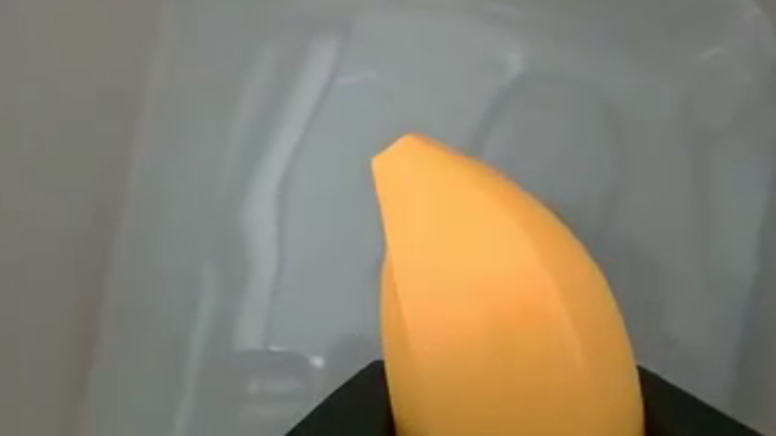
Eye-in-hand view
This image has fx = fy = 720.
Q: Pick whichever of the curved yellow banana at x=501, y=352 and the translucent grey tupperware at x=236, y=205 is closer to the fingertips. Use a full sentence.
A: Among the curved yellow banana at x=501, y=352 and the translucent grey tupperware at x=236, y=205, the end effector's fingertips are closer to the curved yellow banana.
